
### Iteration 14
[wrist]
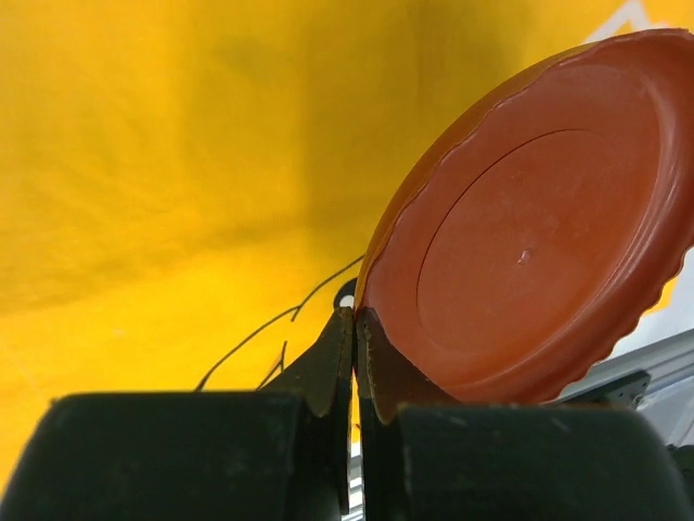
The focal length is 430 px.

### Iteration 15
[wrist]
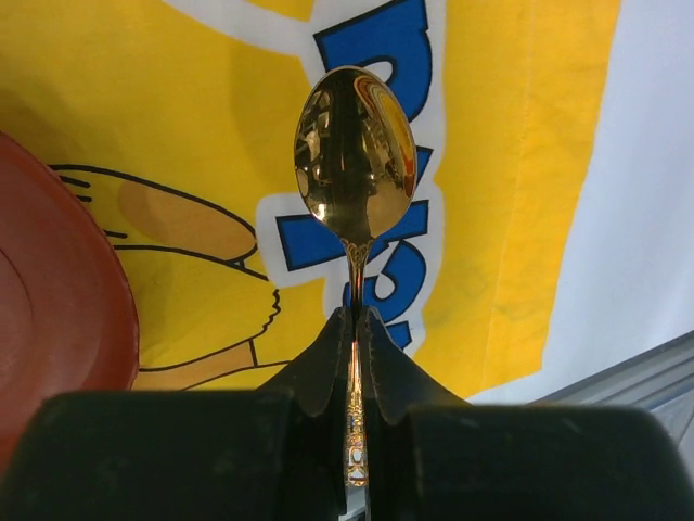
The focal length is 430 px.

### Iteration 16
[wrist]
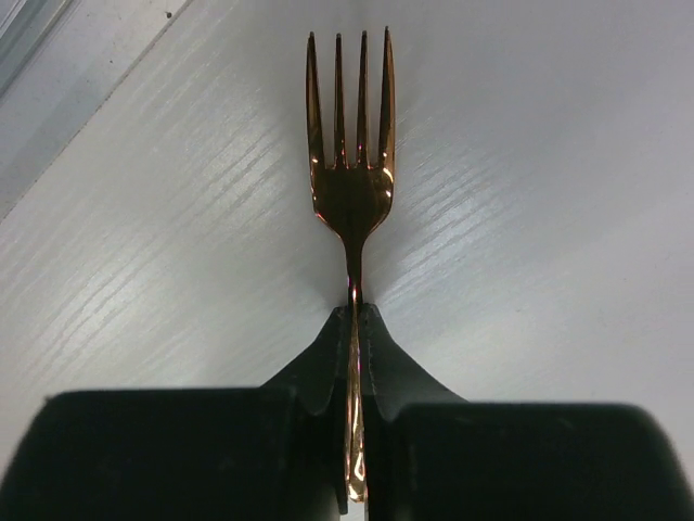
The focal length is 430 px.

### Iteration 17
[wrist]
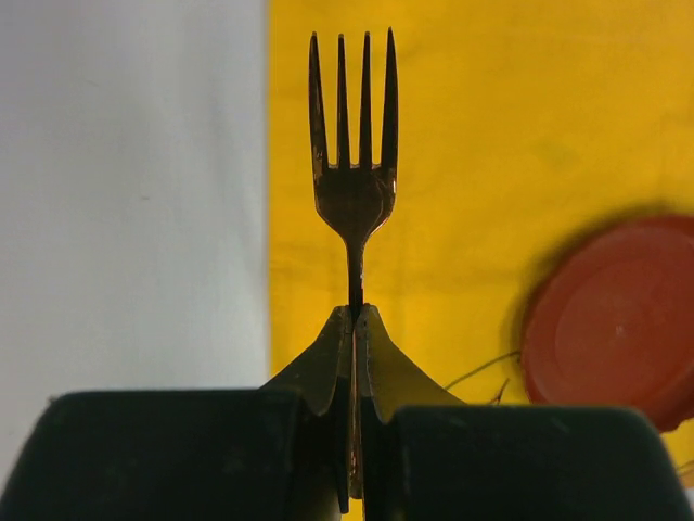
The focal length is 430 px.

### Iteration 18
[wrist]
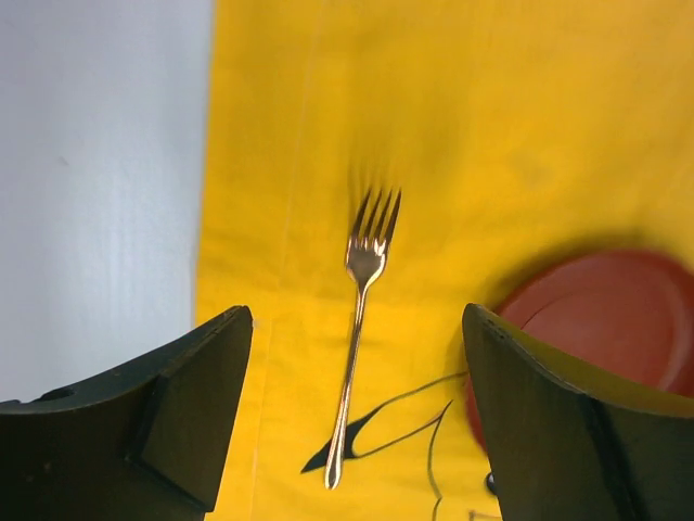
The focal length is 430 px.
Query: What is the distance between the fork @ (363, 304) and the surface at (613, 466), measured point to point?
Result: They're about 0.189 m apart.
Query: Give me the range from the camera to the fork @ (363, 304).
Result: Its depth is about 0.248 m.
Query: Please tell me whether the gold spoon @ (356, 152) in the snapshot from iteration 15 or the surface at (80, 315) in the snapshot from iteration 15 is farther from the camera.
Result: the surface at (80, 315) in the snapshot from iteration 15
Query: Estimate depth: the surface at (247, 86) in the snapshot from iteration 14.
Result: Roughly 0.177 m from the viewpoint.
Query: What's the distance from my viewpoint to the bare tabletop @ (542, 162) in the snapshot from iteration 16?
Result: Maybe 0.114 m.
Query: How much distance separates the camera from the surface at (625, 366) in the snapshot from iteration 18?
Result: The camera is 0.290 m from the surface at (625, 366) in the snapshot from iteration 18.
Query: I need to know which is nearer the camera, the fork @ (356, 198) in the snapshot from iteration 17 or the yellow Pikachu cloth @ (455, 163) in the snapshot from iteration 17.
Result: The fork, by the look of it.
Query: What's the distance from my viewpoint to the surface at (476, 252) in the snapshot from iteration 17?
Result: It's roughly 0.267 m from the lens.
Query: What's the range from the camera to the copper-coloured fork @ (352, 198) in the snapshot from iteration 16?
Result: About 0.114 m from the camera.
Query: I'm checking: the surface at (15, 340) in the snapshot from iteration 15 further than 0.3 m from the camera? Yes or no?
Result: no
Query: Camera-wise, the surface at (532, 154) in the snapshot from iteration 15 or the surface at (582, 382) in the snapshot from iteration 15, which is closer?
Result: The surface at (532, 154) in the snapshot from iteration 15 is closest.
